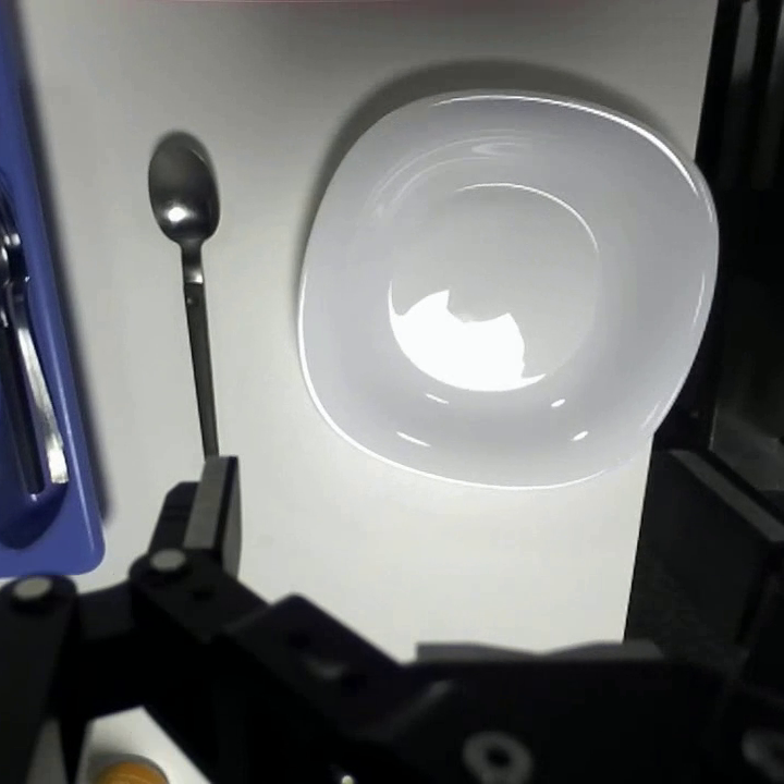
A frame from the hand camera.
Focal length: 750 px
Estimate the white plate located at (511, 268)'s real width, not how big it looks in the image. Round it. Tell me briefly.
Around 21 centimetres across.
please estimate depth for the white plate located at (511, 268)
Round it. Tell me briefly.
Maybe 43 centimetres.
